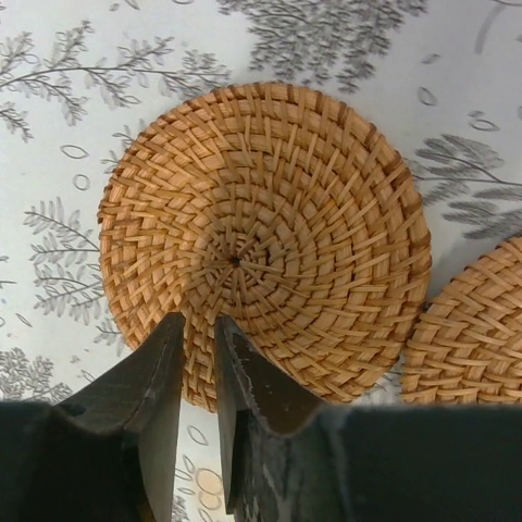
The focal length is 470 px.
Which way to the woven coaster @ column 265, row 228 from the tool tip, left or right? Pretty sure it's right.
From the fingertips, how far forward (along the gripper axis) is the woven coaster @ column 265, row 228? Report lengths in millimetres. About 18 millimeters, forward only.
